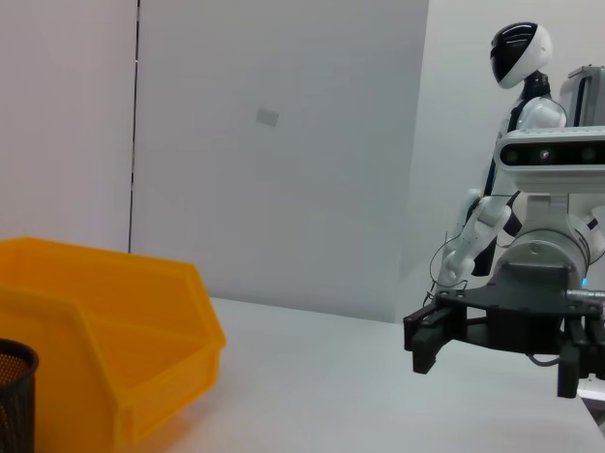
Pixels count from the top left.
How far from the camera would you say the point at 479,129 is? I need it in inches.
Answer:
Close to 87.8 in.
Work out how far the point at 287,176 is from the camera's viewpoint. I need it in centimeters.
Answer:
Roughly 82.1 cm.
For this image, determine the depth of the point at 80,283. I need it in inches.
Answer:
20.6 in, roughly.
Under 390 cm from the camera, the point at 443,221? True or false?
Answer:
true
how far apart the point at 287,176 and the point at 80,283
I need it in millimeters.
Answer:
I'd say 366 mm.
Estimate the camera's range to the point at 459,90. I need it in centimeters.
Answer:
Somewhere near 222.6 cm.
